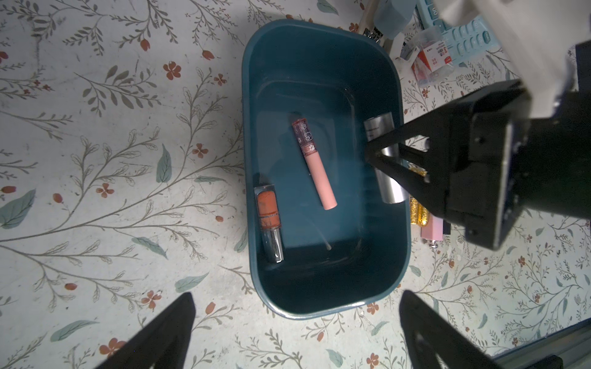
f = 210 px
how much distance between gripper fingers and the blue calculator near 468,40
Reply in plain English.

About 44.7 centimeters.

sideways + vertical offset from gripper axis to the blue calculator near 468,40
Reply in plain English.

The gripper should go 27.6 centimeters to the right and 13.1 centimeters up.

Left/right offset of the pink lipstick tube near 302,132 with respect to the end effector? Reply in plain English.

0.9 centimeters to the right.

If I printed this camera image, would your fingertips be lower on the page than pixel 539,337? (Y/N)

N.

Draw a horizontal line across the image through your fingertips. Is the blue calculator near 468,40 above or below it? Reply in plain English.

The blue calculator near 468,40 appears above the fingertips in the image.

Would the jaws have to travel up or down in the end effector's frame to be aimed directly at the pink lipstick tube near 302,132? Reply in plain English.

The gripper should go up.

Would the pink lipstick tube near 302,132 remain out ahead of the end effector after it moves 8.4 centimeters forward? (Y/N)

Y

